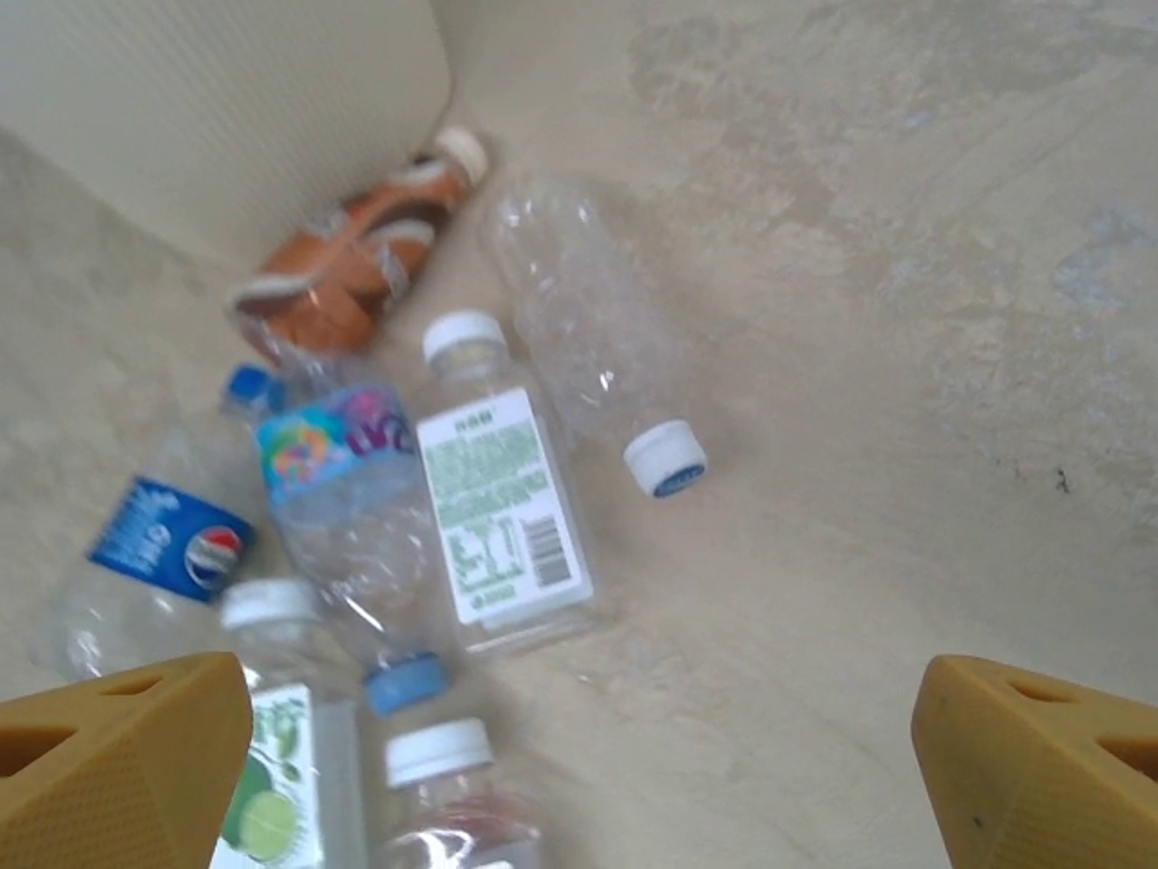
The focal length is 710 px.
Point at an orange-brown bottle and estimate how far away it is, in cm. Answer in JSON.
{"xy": [322, 290], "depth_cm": 34.5}
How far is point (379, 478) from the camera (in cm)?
31.0
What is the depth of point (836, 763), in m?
0.276
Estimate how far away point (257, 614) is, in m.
0.300
